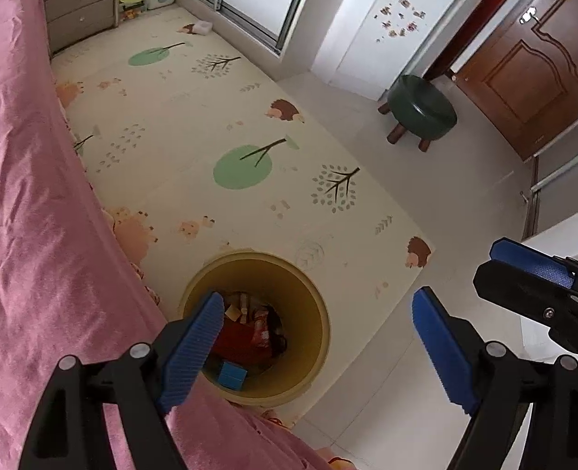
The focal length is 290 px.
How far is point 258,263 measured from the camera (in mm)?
556

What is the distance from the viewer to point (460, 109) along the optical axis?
1.604m

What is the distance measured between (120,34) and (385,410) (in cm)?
198.8

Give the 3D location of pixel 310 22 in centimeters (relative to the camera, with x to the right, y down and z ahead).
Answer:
(6.6, -84.5, 90.3)

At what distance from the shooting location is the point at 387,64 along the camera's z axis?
3.456 feet

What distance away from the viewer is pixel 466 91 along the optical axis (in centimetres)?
173.5

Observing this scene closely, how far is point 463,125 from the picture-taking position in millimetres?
1518

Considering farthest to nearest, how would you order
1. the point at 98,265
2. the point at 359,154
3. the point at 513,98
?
the point at 513,98
the point at 359,154
the point at 98,265

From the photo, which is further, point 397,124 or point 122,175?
point 397,124

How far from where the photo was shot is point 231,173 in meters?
0.891

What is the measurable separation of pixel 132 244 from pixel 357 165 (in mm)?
835

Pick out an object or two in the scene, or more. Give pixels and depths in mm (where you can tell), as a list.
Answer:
- blue block (231, 373): 488 mm
- white cabinet (391, 19): 841 mm
- brown door (562, 47)
- red candy wrapper (243, 336): 662 mm
- patterned play mat (224, 131): 944 mm
- yellow trash bin (312, 307): 555 mm

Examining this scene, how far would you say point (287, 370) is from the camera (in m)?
0.567

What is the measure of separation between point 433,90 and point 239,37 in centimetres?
95.9

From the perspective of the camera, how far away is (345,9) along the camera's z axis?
2.907ft

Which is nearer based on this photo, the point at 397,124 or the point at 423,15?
the point at 423,15

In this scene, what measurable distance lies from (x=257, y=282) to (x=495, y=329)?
107.4 cm

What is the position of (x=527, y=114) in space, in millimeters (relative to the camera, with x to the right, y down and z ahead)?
(1808, -907, 1462)
